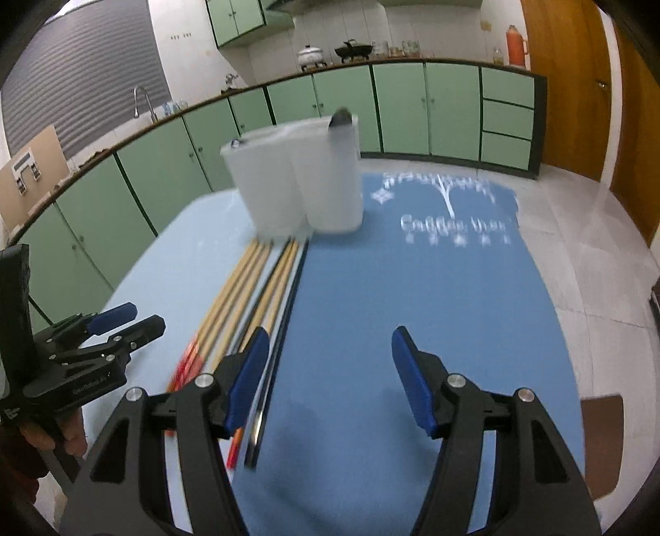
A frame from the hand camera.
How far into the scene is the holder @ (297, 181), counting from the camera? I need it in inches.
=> about 10.2 in
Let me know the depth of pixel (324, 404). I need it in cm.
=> about 15.4 cm
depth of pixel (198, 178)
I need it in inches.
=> about 54.8 in
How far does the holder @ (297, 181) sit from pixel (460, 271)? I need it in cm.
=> about 19.0 cm
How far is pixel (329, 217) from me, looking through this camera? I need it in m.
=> about 0.280 m
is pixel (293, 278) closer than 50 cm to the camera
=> yes
